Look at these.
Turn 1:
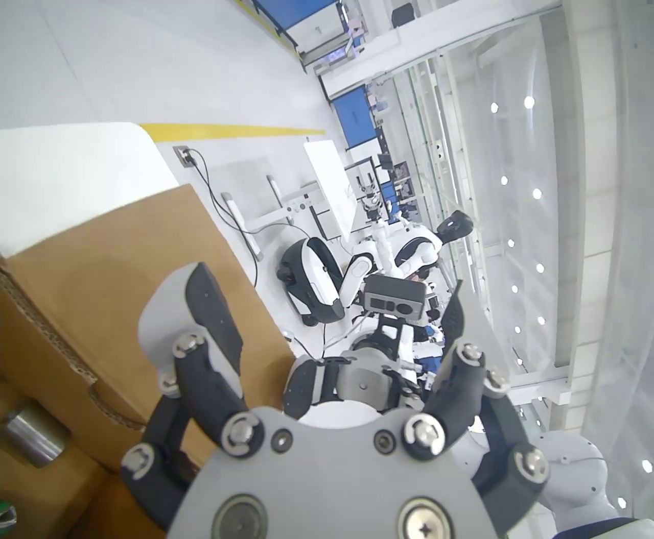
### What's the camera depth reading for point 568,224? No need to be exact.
5.2 metres

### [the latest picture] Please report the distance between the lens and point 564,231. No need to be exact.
5.3 metres

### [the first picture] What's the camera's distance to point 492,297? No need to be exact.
7.9 metres

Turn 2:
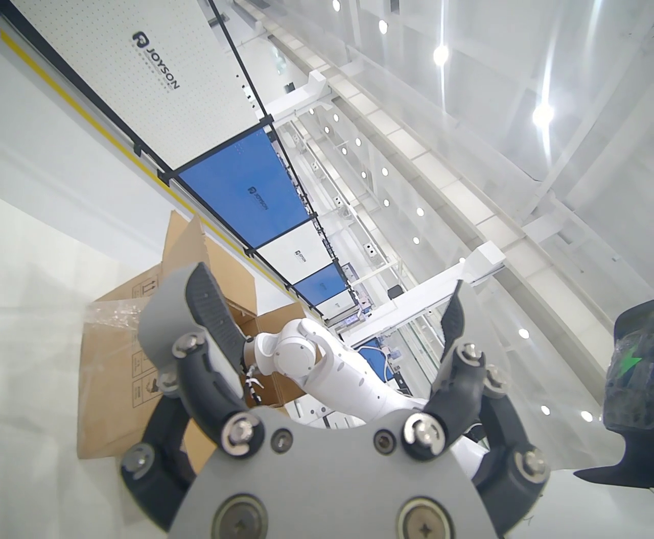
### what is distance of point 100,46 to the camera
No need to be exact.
1.4 metres

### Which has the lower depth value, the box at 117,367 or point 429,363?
the box at 117,367

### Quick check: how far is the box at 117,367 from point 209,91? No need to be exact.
2.3 metres

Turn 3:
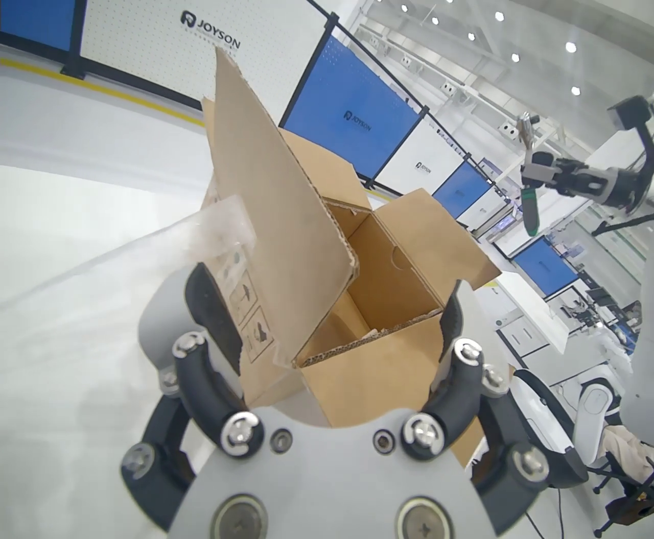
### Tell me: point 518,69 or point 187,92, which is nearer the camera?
point 187,92

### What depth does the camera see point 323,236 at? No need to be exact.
0.1 metres

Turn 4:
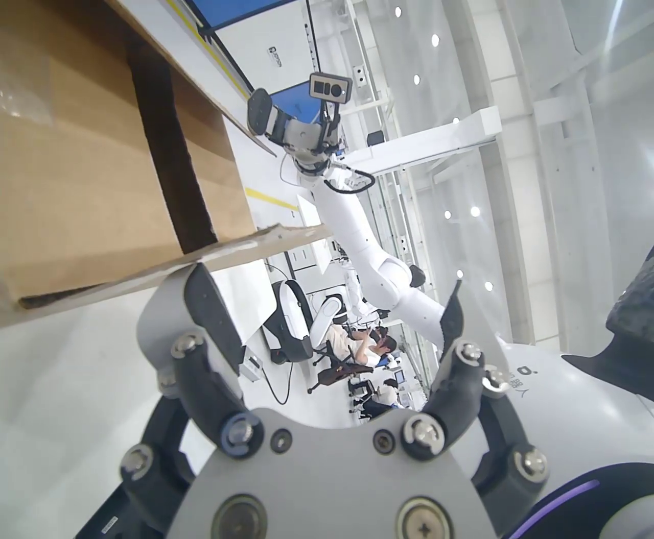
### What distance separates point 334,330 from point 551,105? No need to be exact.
5.8 metres

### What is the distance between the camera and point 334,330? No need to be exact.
2.5 metres

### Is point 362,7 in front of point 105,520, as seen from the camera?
nope

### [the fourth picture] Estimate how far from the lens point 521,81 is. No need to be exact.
4.3 metres

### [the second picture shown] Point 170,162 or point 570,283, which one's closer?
point 170,162

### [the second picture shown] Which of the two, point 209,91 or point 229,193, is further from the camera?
point 229,193

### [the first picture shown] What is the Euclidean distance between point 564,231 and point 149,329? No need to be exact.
7.6 metres

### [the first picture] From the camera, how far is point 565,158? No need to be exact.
4.9 metres

